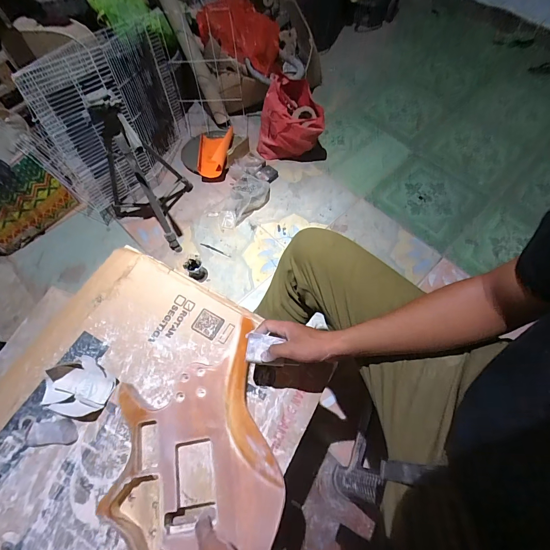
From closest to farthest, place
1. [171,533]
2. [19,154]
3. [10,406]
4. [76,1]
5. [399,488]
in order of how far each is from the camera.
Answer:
1. [399,488]
2. [171,533]
3. [10,406]
4. [19,154]
5. [76,1]

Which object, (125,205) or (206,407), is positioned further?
(125,205)

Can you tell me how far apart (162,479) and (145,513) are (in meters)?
0.071

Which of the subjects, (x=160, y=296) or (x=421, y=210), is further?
(x=421, y=210)

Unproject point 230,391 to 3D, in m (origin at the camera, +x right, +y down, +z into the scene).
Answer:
(-0.079, 0.206, 0.554)

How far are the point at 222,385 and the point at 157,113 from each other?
1160 millimetres

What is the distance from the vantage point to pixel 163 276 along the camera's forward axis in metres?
0.674

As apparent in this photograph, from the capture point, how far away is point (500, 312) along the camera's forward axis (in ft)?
1.351

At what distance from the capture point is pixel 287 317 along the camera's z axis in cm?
63.9

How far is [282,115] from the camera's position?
3.977ft

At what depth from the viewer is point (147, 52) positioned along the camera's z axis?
1.165 metres

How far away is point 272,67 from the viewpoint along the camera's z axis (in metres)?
1.406

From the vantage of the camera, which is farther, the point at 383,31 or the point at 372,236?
the point at 383,31

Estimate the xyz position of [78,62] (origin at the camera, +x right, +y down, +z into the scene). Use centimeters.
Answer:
(-59.7, -64.7, 95.7)

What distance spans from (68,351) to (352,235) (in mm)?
1001

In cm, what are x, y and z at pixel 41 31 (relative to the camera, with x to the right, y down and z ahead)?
(-74.3, -77.4, 100.1)

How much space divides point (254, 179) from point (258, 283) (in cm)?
44.8

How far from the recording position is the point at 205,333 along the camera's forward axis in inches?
24.93

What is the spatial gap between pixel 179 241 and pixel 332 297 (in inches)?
33.12

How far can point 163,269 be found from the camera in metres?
0.680

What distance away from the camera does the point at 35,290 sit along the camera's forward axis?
112.7 cm

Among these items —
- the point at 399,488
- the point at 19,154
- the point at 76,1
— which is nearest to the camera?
the point at 399,488

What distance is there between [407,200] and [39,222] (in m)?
1.461
